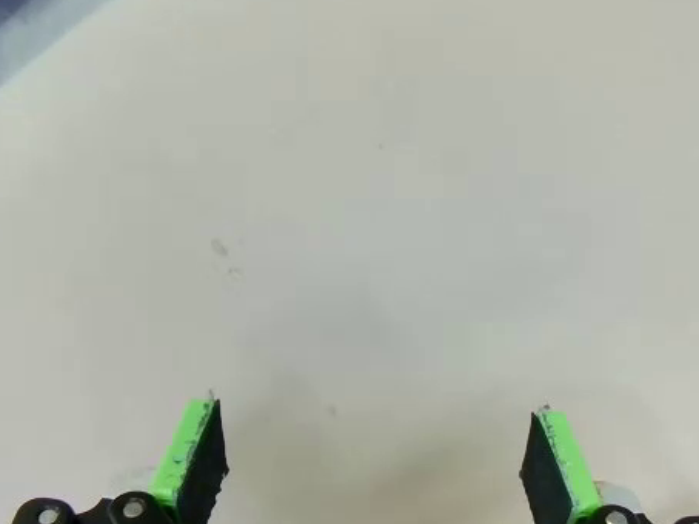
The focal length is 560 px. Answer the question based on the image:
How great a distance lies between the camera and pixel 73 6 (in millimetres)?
1243

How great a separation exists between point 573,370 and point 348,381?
0.325 feet

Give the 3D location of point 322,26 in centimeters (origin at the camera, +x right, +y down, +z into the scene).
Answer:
(-1.3, -11.8, 26.3)

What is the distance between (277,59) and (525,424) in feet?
0.680

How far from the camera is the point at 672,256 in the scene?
0.744 feet

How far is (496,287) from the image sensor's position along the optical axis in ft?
0.775

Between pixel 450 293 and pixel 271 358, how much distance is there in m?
0.084

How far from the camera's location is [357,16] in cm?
26.1

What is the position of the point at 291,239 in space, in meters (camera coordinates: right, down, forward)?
(-0.026, -0.010, 0.251)

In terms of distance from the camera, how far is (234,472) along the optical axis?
241 mm

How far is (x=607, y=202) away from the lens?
0.234 metres

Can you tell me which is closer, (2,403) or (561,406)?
(561,406)

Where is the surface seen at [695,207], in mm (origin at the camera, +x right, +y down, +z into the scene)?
(163, -27, 228)

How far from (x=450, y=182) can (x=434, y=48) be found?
0.068m

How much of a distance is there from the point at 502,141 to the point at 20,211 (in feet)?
0.841

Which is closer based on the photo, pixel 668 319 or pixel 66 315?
pixel 668 319

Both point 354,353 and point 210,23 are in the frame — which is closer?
point 354,353

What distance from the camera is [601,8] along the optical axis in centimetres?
24.5

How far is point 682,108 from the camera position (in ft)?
0.767

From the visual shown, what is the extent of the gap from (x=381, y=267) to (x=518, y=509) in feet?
0.408

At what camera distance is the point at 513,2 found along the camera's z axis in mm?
252
